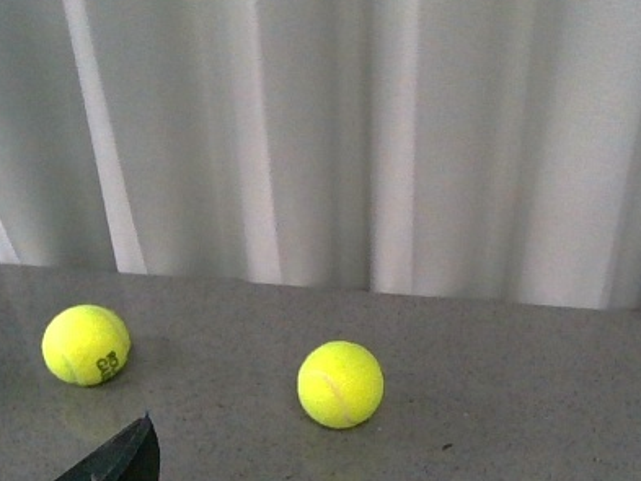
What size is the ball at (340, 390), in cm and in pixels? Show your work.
Physical span ≈ 6.8 cm
Edge pixels: (340, 341), (340, 428)
Apparent span = 428 - 341 = 87 px
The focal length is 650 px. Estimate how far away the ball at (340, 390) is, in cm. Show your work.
Depth = focal length · physical span / apparent span = 650 · 6.8 / 87 = 50.8 cm
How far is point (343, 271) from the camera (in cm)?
75.5
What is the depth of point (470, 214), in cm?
68.1
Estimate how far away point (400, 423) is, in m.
0.532
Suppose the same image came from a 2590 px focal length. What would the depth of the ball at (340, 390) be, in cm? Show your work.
Depth = focal length · physical span / apparent span = 2590 · 6.8 / 87 = 202.4 cm
